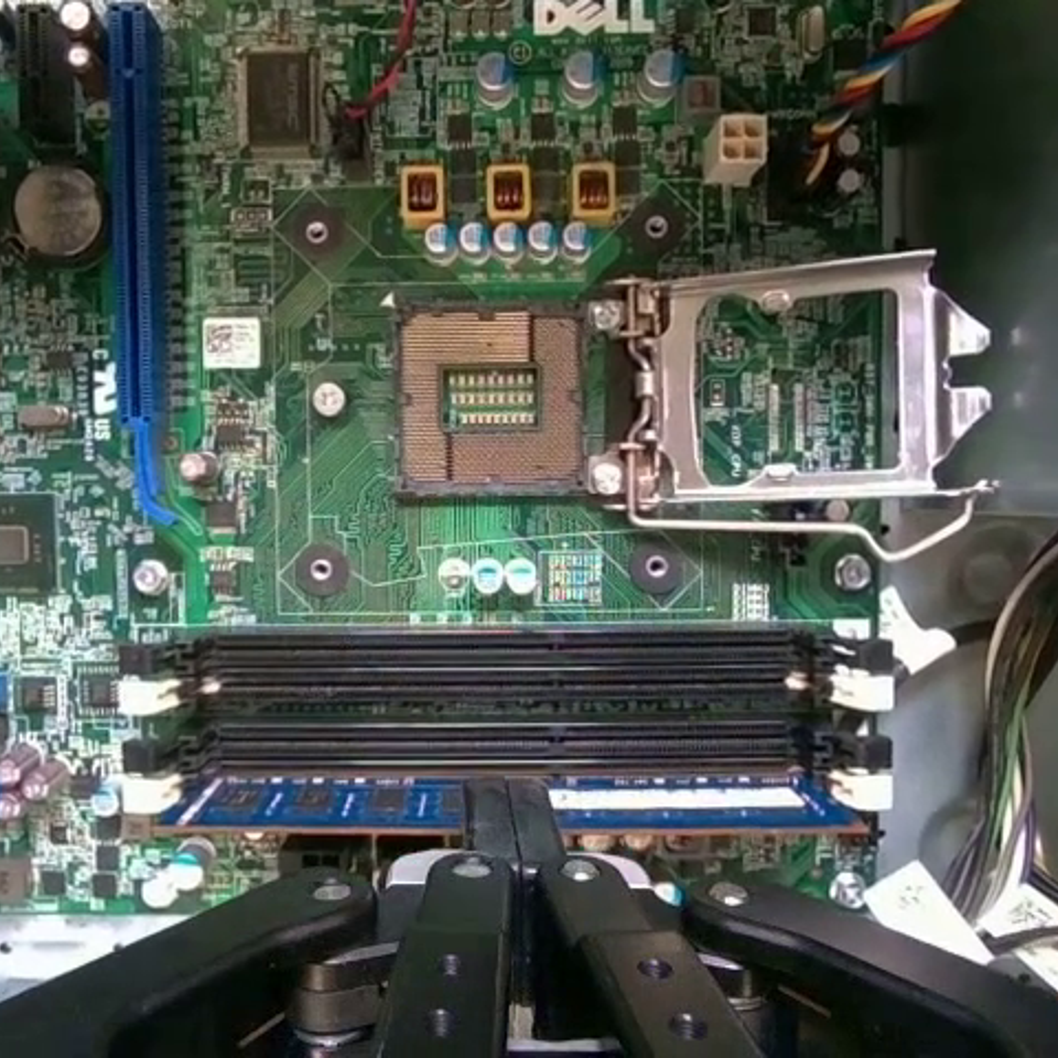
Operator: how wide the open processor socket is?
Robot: ~4.0 centimeters
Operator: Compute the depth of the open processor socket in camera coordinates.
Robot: ~19.4 centimeters
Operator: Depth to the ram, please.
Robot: ~17.5 centimeters
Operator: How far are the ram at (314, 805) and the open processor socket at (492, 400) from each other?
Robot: ~9.4 centimeters
